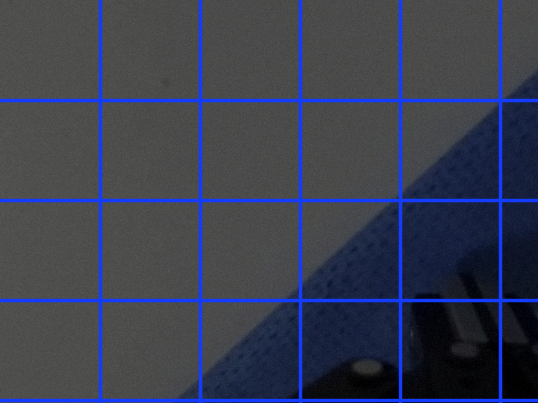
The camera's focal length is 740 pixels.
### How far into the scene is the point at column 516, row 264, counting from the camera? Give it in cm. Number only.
17.1

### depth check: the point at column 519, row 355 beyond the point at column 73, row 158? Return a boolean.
False

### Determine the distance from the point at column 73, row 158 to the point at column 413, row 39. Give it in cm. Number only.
8.7

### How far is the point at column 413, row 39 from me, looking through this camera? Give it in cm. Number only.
17.4

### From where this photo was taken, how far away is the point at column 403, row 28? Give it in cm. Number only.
17.4

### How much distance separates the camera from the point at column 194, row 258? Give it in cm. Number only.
19.4

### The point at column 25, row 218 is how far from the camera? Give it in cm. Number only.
19.2

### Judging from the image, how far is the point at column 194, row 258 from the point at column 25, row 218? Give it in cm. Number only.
4.3

